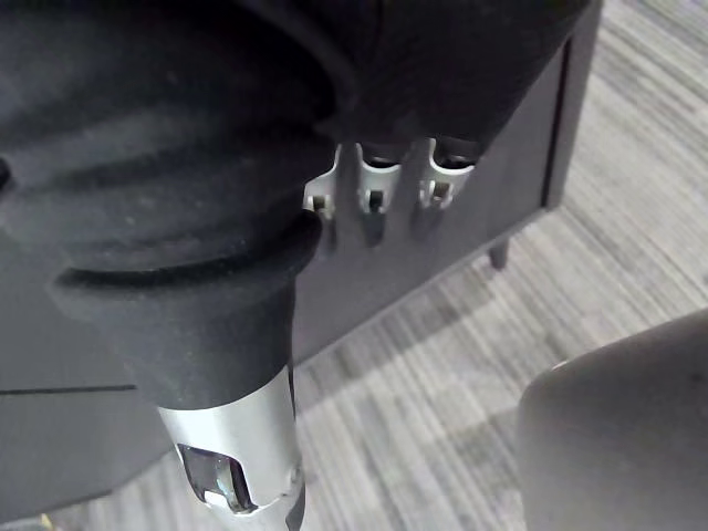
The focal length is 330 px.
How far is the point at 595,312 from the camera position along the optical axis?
515 mm

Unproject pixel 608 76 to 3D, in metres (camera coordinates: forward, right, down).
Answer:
(0.572, 0.456, -0.350)

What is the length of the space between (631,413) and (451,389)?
0.469 meters

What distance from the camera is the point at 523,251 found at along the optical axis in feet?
1.912

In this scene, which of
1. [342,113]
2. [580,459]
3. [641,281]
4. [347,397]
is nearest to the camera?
[342,113]

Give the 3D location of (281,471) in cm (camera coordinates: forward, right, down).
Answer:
(8.6, -1.6, 4.9)

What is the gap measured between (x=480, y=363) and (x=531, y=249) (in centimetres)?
21.5

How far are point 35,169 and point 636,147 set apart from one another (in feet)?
2.399

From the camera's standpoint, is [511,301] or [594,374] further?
[511,301]

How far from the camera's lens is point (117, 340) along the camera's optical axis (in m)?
0.060

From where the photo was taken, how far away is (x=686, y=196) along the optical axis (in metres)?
0.488

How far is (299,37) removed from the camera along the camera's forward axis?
0.043 m

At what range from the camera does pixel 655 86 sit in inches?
21.03

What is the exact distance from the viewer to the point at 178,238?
2.01 inches

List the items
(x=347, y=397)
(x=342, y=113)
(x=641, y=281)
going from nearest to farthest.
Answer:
(x=342, y=113) → (x=641, y=281) → (x=347, y=397)

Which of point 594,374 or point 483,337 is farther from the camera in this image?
point 483,337

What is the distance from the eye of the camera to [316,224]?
0.234 ft

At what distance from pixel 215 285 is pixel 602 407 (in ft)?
0.596

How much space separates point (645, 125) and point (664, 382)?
1.941 ft

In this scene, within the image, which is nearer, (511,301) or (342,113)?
(342,113)

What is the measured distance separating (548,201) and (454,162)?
27.8cm

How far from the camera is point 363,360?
686mm

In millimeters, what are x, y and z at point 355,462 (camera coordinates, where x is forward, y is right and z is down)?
(646, 22, 353)
